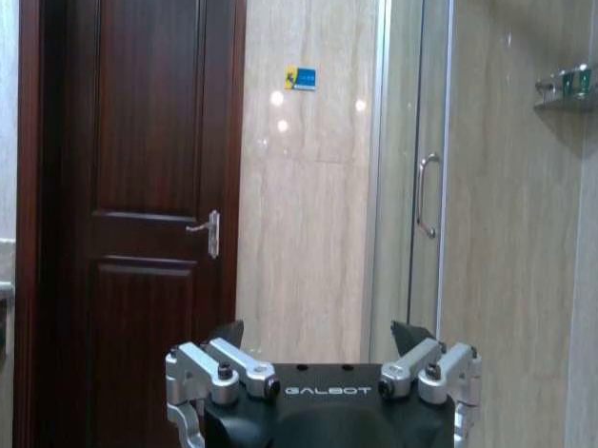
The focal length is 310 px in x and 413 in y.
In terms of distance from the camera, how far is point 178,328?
1.317m

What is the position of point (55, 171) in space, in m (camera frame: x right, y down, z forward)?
(-0.972, -0.157, 1.249)

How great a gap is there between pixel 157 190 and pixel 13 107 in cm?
55.1

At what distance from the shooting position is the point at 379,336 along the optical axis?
1200 millimetres

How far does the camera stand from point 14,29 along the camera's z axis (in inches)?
46.95

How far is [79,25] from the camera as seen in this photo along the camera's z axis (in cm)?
127.7

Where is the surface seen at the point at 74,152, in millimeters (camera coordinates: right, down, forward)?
(-921, -220, 1284)

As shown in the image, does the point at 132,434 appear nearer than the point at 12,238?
No

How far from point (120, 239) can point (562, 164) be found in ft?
6.021

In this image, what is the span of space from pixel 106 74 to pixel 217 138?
1.619 ft

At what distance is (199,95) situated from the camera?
4.253 feet

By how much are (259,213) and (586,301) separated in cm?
126.6

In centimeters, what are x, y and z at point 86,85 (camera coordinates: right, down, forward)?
(-87.2, -42.8, 128.2)

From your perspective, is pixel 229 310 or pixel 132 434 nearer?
pixel 229 310

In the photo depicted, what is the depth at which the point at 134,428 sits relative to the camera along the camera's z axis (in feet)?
4.350

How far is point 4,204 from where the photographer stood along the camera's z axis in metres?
1.185

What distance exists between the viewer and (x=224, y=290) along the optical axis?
47.26 inches

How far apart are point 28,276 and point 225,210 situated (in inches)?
29.89

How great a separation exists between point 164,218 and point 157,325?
34.3 cm

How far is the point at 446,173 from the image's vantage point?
0.753 m
